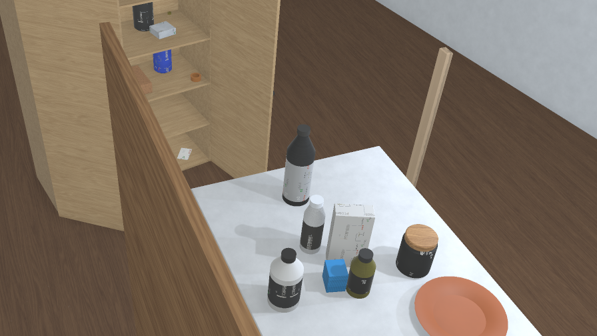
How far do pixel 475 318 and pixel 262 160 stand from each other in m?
1.598

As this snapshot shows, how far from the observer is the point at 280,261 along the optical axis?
1.258 m

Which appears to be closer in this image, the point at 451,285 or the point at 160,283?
the point at 160,283

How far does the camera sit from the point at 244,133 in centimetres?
281.9

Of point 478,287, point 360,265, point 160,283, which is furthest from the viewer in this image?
point 478,287

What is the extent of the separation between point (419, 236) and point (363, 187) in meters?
0.298

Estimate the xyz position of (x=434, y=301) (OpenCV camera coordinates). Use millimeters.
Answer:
(293, 286, 1370)

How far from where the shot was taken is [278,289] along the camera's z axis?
1.272 m

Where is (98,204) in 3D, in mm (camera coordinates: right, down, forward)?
(-832, 151, 2646)

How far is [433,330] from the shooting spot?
4.270 feet

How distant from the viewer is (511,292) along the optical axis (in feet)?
8.723

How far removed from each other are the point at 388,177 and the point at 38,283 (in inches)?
60.50

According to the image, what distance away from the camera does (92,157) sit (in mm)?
2481

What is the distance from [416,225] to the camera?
4.607 feet

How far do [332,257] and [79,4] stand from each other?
125.5cm

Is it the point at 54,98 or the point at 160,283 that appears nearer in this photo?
the point at 160,283

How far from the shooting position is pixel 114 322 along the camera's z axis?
236.9cm
